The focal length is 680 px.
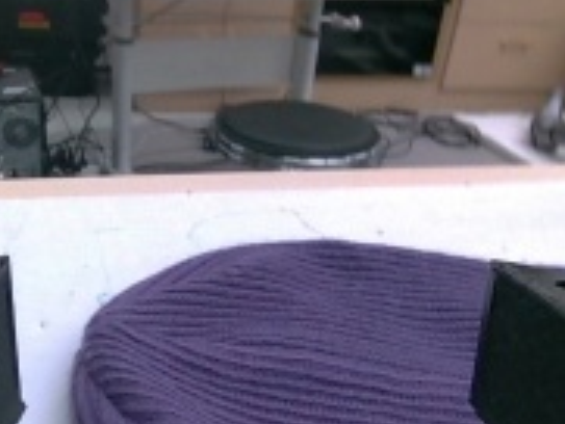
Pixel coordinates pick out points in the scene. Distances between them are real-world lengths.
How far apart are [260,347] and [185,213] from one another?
0.537 feet

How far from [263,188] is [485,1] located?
107.81 inches

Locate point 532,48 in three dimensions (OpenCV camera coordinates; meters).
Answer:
(1.036, -0.684, 3.110)

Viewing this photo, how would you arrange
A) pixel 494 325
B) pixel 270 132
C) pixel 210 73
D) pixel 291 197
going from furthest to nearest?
pixel 210 73 > pixel 270 132 > pixel 291 197 > pixel 494 325

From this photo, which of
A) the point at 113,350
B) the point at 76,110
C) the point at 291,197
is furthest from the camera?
the point at 76,110

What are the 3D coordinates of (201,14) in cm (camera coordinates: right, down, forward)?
(-27.6, -65.5, 228.9)

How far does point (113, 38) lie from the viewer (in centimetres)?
181.7

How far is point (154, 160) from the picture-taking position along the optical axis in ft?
6.971

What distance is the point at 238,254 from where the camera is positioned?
12.01 inches

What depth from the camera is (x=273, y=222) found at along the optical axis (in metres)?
0.404

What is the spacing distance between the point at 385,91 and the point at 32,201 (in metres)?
2.676

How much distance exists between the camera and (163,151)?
220.9 cm

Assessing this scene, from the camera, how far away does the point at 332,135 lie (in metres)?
1.291

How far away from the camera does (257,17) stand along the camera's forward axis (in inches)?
90.66

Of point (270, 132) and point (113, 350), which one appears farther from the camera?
point (270, 132)

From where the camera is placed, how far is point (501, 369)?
104 mm

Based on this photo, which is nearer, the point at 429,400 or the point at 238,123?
the point at 429,400

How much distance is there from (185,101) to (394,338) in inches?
94.36

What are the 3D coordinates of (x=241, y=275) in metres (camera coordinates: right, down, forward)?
(-0.018, 0.027, 0.287)

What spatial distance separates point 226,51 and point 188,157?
370 millimetres

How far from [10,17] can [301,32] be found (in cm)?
123.9

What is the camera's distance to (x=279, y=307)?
0.923 feet

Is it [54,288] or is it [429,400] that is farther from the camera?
[54,288]
